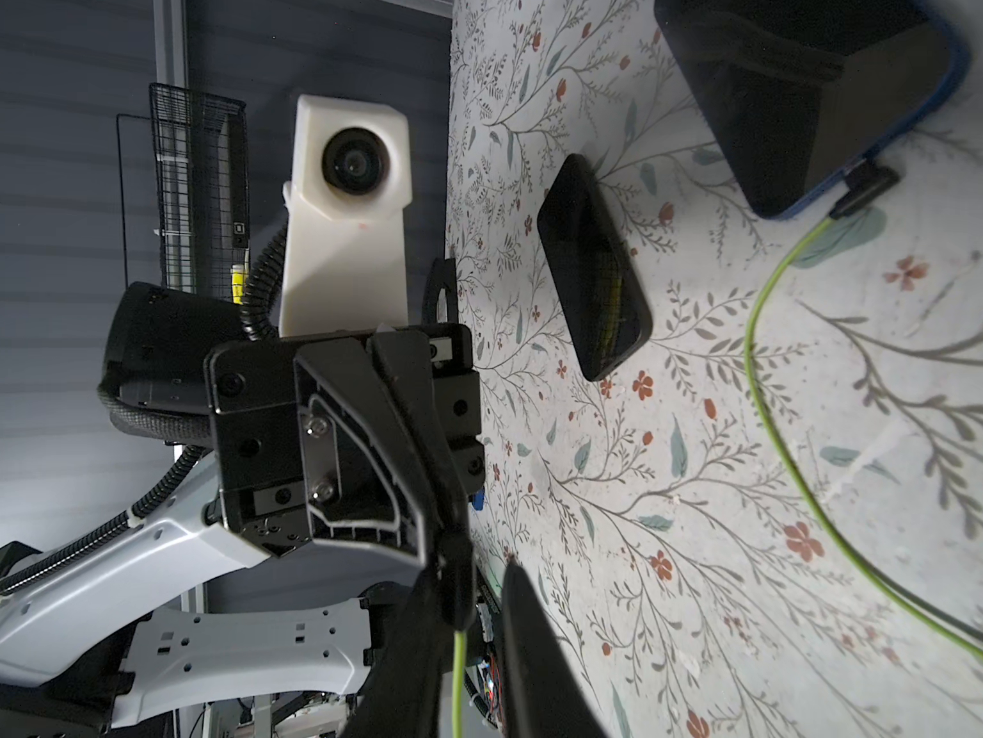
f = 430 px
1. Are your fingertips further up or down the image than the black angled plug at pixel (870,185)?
In the image, the fingertips appear further down.
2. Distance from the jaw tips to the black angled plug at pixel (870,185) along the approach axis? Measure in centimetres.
Approx. 9.3 cm.
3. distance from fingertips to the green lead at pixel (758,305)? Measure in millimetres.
Looks like 168 mm.
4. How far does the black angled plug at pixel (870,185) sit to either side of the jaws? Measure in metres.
Roughly 0.133 m right.
